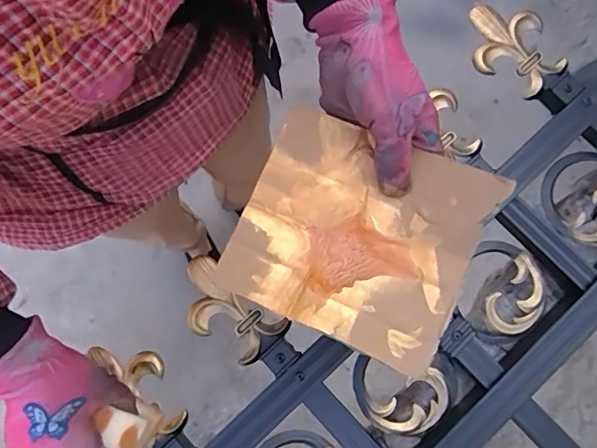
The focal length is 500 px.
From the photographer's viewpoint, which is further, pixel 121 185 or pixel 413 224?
pixel 121 185

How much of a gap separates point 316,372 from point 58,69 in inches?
13.20

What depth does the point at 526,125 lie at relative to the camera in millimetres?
1257

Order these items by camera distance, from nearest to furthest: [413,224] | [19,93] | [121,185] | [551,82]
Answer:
1. [19,93]
2. [413,224]
3. [121,185]
4. [551,82]

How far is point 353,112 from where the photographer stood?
325mm

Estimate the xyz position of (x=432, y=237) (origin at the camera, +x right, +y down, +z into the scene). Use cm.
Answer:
(9.1, 0.9, 33.7)

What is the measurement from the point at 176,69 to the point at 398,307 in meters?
0.235

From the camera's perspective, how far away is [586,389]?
1173mm

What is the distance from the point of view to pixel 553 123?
528 mm

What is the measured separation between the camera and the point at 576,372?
1.186 metres

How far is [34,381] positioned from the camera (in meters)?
0.385

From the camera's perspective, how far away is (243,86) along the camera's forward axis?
46.6 cm

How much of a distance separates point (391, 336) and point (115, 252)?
1027 mm

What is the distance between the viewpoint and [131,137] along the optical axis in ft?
1.303

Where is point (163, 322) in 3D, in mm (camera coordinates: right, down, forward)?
(-320, 233, 1204)

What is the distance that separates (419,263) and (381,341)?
5.8 centimetres

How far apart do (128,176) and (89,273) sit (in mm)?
834

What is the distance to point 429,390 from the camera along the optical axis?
50.4cm

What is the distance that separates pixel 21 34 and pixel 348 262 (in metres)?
0.224

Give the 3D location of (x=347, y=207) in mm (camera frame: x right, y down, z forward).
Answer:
(34, -12, 345)

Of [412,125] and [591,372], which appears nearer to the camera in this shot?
[412,125]

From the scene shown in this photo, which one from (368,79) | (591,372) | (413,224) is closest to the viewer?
(368,79)

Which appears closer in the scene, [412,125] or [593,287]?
[412,125]
